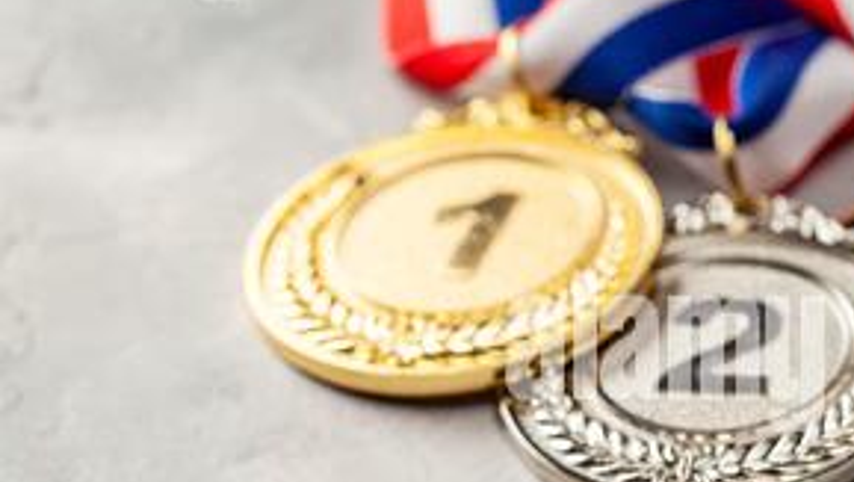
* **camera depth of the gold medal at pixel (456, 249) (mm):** 372
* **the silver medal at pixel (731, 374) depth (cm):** 35.4
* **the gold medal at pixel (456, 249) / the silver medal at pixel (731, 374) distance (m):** 0.041
